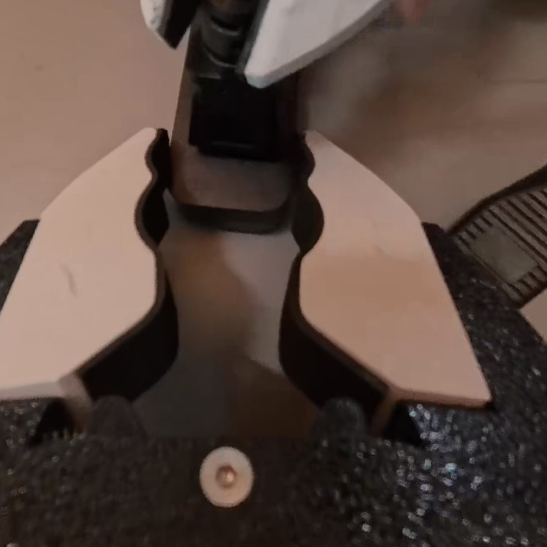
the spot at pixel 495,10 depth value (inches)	7.2
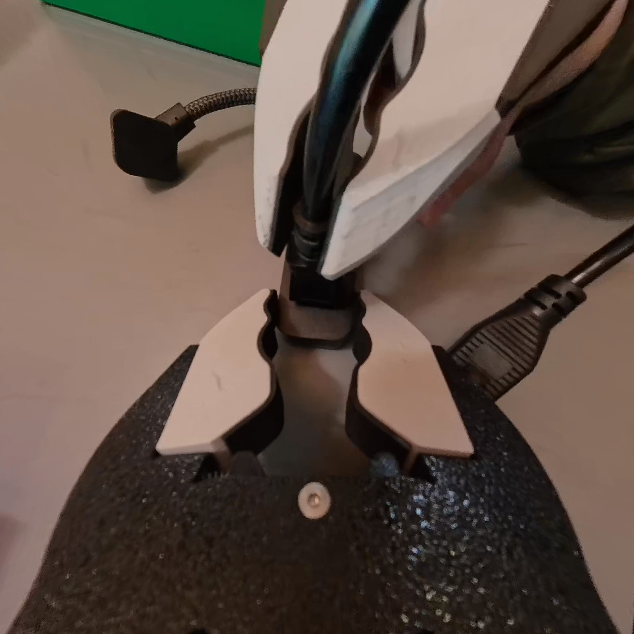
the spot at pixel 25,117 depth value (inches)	8.0
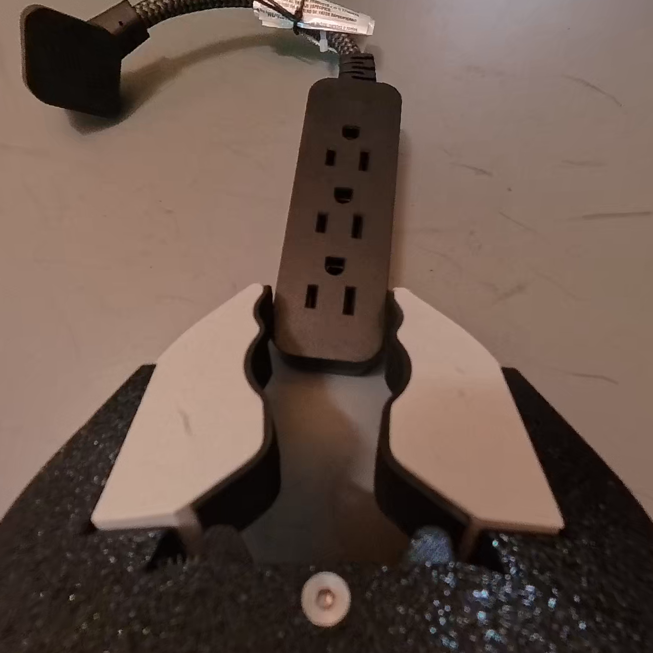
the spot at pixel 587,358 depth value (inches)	6.1
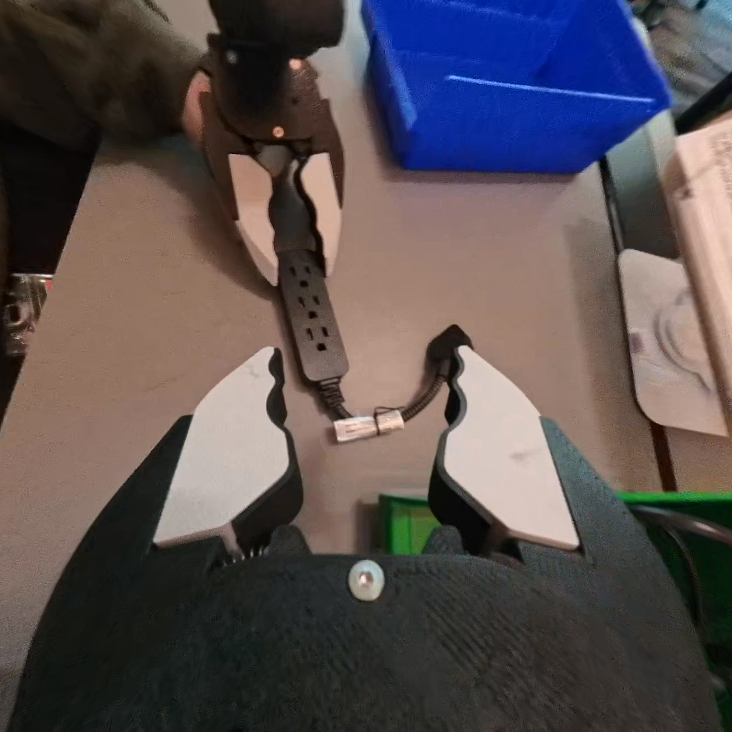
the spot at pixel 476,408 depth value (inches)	3.6
